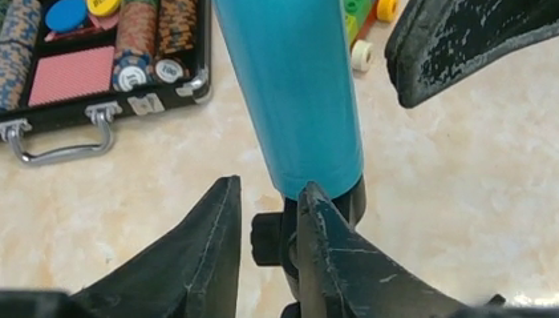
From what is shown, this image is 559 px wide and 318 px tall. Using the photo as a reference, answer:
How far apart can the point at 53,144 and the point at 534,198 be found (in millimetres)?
440

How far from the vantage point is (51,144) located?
569 millimetres

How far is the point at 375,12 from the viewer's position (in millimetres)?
549

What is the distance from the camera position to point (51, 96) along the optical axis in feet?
1.883

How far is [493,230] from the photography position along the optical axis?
0.434m

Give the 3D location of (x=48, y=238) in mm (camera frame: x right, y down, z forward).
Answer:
(-209, 71, 517)

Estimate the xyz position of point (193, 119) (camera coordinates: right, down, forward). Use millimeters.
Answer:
(-84, -39, 551)

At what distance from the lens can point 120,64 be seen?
0.554 metres

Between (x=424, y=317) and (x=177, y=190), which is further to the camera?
(x=177, y=190)

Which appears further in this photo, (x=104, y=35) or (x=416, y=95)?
(x=104, y=35)

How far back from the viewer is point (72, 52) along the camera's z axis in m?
0.610

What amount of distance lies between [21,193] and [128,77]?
0.151 meters

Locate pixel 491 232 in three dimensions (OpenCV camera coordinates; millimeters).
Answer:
(157, 53, 434)

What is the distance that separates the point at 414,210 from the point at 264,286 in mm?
131

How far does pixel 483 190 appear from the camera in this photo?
17.77 inches

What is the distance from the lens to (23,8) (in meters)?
0.626

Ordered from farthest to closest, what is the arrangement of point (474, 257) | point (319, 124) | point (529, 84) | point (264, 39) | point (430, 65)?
point (529, 84) > point (474, 257) > point (319, 124) > point (264, 39) > point (430, 65)

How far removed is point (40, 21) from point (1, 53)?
0.219 ft

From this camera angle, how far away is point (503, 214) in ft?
1.438

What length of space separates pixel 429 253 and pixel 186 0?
345mm

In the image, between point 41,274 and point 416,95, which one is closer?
point 416,95

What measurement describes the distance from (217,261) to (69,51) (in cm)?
57.6

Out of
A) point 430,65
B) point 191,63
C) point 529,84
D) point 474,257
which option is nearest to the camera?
point 430,65
